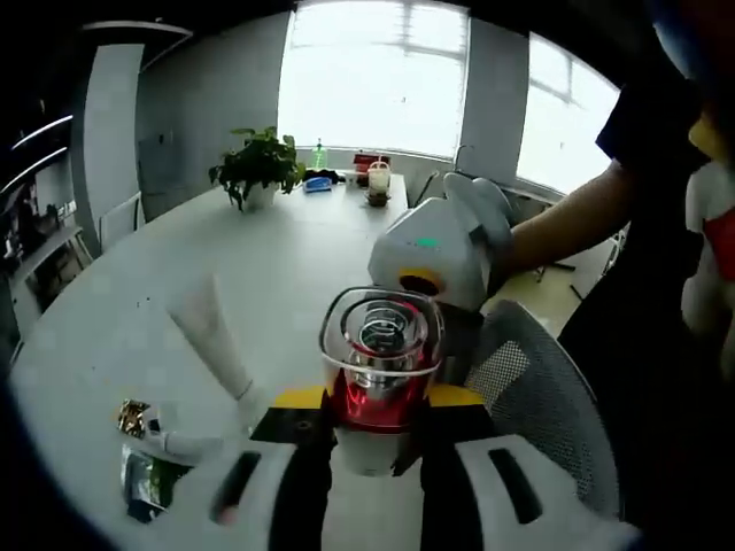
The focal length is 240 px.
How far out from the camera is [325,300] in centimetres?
45.6

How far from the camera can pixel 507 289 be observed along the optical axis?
1.911 meters

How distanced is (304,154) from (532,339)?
239.8cm

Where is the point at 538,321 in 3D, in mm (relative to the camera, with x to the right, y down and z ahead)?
(175, 50, 210)

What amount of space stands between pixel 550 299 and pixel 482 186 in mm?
2364

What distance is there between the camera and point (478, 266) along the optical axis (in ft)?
0.405

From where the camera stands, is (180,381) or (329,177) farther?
(329,177)

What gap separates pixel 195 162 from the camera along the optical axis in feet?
6.740

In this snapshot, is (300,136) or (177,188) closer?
(300,136)

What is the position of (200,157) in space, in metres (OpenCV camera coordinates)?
(-1.989, -1.346, 2.034)

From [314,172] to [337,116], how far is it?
3.796ft

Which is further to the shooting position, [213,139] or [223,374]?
[213,139]

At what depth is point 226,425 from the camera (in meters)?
0.222

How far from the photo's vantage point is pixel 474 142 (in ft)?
6.134

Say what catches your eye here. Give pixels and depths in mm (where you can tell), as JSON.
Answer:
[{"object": "white table", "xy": [103, 310]}, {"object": "potted plant", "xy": [258, 167], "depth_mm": 741}, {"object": "tube", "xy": [213, 339], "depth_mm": 188}]

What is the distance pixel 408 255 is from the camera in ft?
0.399

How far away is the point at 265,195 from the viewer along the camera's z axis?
0.855 metres

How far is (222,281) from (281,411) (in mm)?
493
